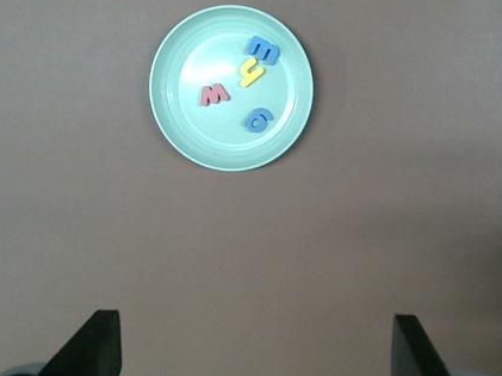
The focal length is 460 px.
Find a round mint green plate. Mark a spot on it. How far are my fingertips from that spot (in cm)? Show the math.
Where the fingertips would meet: pixel (257, 337), depth ≈ 16.4 cm
Round mint green plate: pixel (212, 116), depth ≈ 58.7 cm
Forward = object depth − fingertip depth = 58.7 − 16.4 = 42.3 cm
Right of the fingertips ≈ -8.3 cm
Down from the fingertips ≈ -12.1 cm
Straight-line distance = √(forward² + right² + down²) = √(42.3² + (-8.3)² + (-12.1)²) = 44.8 cm
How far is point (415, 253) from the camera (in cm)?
61.5
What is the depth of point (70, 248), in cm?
61.9
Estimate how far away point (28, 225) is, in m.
0.615
